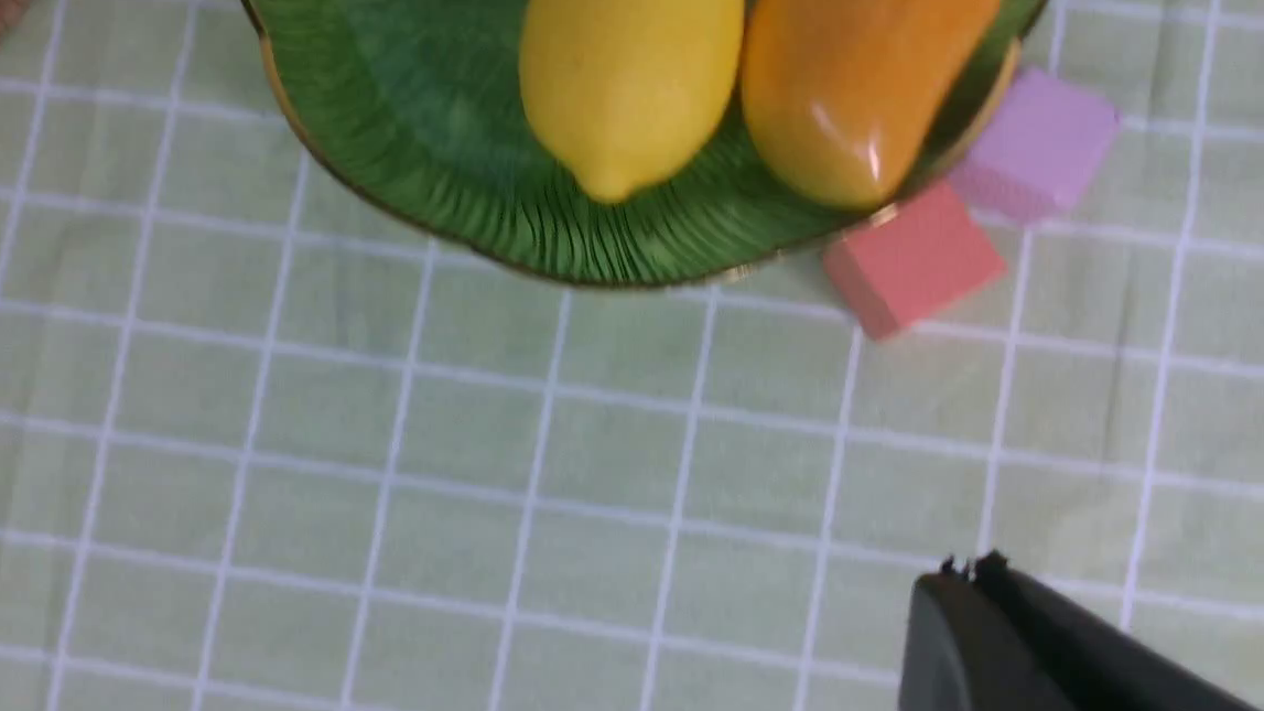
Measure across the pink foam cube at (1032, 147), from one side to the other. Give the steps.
Physical span: about 3.3 cm
Edges: (991, 120), (1089, 185)
Apparent span = sqrt((1089 - 991)^2 + (185 - 120)^2) = 118 px
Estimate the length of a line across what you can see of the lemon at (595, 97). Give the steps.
Physical span: about 6.3 cm
Edges: (522, 97), (730, 97)
Apparent span = 730 - 522 = 208 px
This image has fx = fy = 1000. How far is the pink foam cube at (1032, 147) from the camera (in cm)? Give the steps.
Distance from the camera = focal length * physical span / apparent span = 1000 * 3.3 / 118 = 28.0 cm
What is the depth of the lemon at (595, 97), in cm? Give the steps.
Distance from the camera = focal length * physical span / apparent span = 1000 * 6.3 / 208 = 30.3 cm
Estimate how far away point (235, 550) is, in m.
0.351
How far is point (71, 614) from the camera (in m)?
0.354
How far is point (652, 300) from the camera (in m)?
0.340
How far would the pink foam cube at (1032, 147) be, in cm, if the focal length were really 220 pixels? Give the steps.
Distance from the camera = focal length * physical span / apparent span = 220 * 3.3 / 118 = 6.2 cm
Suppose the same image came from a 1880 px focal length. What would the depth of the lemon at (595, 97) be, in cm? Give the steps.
Distance from the camera = focal length * physical span / apparent span = 1880 * 6.3 / 208 = 56.9 cm
